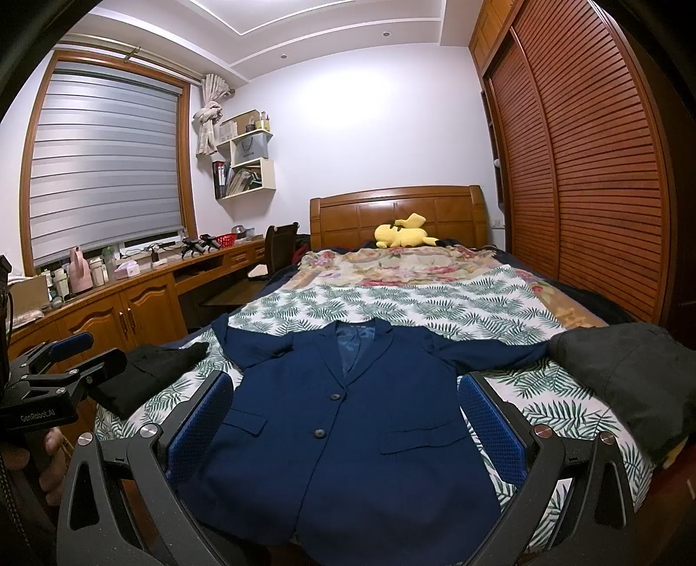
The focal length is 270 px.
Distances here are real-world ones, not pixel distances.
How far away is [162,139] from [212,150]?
18.39 inches

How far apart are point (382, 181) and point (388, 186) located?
0.234ft

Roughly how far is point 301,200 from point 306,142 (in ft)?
1.78

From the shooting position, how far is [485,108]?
161.0 centimetres

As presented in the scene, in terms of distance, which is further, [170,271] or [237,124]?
[237,124]

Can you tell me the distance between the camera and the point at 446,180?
1924mm

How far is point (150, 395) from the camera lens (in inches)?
18.46

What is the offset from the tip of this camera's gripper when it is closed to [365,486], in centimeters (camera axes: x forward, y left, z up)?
(13.9, -2.7, -20.2)

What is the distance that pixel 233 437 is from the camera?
35.3cm

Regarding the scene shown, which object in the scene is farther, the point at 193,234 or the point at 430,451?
the point at 193,234

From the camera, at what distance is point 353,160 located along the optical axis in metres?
2.06

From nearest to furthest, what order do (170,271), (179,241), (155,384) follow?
(155,384) < (170,271) < (179,241)

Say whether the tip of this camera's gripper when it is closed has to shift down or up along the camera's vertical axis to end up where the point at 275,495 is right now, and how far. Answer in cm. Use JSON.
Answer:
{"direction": "down", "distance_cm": 22.2}

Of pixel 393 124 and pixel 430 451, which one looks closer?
pixel 430 451

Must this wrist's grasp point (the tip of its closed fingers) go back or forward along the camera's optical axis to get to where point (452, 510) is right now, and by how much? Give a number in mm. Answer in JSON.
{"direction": "forward", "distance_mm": 78}

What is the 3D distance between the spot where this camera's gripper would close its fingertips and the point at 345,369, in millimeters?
461

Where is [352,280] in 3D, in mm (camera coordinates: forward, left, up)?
(1401, -52, 55)

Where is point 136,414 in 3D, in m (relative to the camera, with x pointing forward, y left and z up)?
(0.400, 0.431, -0.259)

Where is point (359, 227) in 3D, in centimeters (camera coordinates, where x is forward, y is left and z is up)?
(208.5, -13.4, 50.0)

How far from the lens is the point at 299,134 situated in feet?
6.87

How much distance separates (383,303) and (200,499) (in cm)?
86.0

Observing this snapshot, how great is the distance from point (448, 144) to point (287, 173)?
4.602 feet

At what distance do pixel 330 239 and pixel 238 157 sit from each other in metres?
1.14

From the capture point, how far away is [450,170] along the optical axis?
189.4cm

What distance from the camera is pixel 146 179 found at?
4.617ft

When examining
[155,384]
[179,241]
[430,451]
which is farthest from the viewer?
[179,241]

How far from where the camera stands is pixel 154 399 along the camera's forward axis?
1.508 feet
